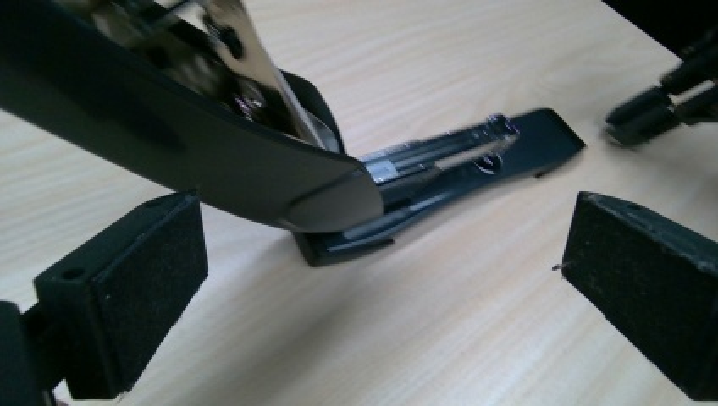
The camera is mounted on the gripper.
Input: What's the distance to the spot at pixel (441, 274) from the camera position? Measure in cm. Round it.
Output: 21
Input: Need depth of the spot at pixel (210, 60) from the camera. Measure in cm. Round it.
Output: 10
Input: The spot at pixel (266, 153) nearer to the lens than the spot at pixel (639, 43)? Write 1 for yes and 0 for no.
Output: 1
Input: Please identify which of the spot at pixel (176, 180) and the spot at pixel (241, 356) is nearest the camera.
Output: spot at pixel (176, 180)
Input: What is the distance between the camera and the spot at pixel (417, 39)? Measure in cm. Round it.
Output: 33
